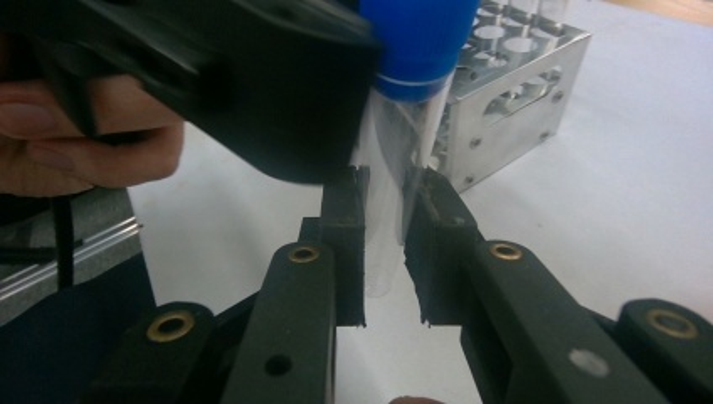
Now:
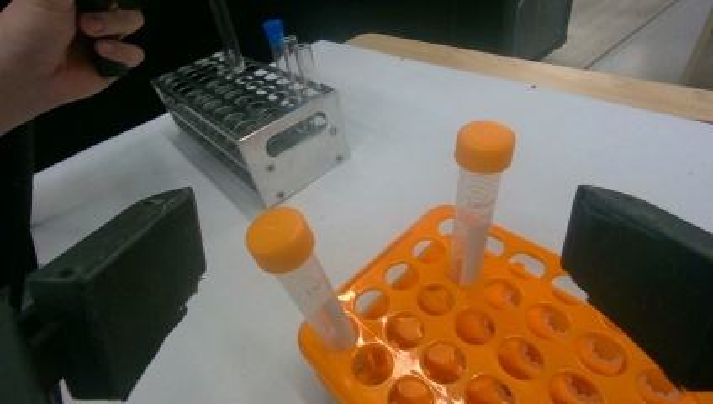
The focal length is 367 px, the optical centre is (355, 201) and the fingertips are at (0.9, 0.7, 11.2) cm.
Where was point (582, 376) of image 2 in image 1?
out of view
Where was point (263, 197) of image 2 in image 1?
[451, 182]
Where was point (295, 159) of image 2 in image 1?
[504, 132]
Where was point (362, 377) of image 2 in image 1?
out of view
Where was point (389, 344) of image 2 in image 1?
out of view
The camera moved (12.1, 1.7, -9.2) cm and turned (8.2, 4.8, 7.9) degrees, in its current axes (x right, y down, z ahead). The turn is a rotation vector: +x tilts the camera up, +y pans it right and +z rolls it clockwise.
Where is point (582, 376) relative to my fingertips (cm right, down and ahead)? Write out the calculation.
Same point in image 1: out of view, so can't triangulate
Estimated depth ≈ 14.4 cm
Right of the camera = (x - centre x) · depth / focal length = (582 - 355) · 14.4 / 367 = 8.9 cm
Down from the camera = (y - centre y) · depth / focal length = (376 - 201) · 14.4 / 367 = 6.9 cm
Offset = (right, down, depth) - fingertips = (8.9, 6.9, 14.4) - (0.9, 0.7, 11.2) = (8.0, 6.2, 3.2) cm
Would closing now pinch that exact spot? no
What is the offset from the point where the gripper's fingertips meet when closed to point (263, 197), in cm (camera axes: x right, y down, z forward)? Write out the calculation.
Same point in image 1: (451, 182)
Lens distortion: small
Without the rotation = (451, 182) rotated by (-8.2, -4.8, -7.9) degrees = (419, 224)
Parallax in x = 419 - 263 = 156 px
Pixels from centre = 419 - 355 = 64 px
Depth = (focal length · move right - pixels from centre · move ahead) / parallax = (367 · 12.1 - 64 · (-9.2)) / 156 = (4440.7 - (-588.8)) / 156 = 5029.5 / 156 = 32.2 cm
Right of the camera = (x - centre x) · depth / focal length = (263 - 355) · 32.2 / 367 = -8.1 cm
Down from the camera = (y - centre y) · depth / focal length = (197 - 201) · 32.2 / 367 = -0.4 cm
Offset = (right, down, depth) - fingertips = (-8.1, -0.4, 32.2) - (0.9, 0.7, 11.2) = (-9.0, -1.1, 21.0) cm
Would closing now pinch that exact spot? no
